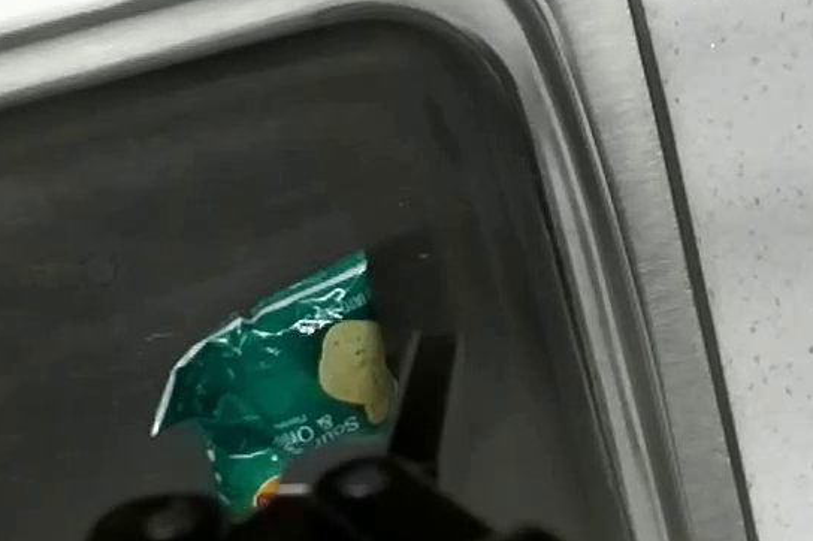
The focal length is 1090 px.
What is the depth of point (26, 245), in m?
0.50
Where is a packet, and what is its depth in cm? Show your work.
Position in the image: (280, 387)
Endpoints: (241, 314), (320, 444)
Apparent size = √((320 − 241)² + (444 − 314)²) = 152 px
Actual size ≈ 6.7 cm
Depth = focal length × actual size ÷ apparent size = 1090 × 6.7 ÷ 152 = 48.0 cm
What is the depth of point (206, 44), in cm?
36.8
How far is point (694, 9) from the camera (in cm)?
38.5
